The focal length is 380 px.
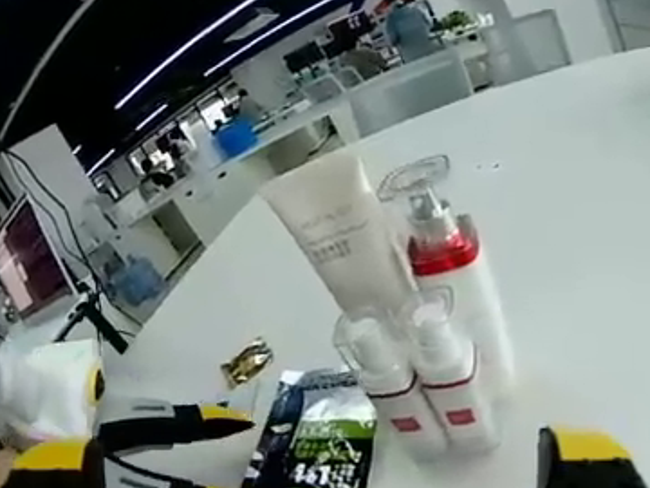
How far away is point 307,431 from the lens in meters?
0.280

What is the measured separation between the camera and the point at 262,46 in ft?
16.575

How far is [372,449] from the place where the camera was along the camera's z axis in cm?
24.1

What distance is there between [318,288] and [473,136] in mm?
455

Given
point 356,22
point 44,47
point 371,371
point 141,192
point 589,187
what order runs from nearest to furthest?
point 371,371, point 589,187, point 44,47, point 141,192, point 356,22

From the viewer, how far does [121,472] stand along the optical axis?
0.181 m

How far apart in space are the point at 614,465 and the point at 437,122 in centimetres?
95.3

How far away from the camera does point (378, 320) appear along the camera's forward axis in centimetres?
18.0

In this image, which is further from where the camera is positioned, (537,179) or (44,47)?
(44,47)

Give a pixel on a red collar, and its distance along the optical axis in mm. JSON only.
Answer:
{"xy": [446, 252], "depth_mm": 181}

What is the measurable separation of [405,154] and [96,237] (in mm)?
3617

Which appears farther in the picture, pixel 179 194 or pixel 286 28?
pixel 286 28

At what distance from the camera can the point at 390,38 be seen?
359.6 cm

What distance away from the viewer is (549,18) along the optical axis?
1336 millimetres

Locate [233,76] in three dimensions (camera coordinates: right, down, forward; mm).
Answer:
(-1350, -2527, 5207)

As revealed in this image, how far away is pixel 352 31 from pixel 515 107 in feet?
14.236

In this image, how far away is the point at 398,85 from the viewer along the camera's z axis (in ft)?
3.901

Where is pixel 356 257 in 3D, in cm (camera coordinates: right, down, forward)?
(1.7, 0.7, 20.8)
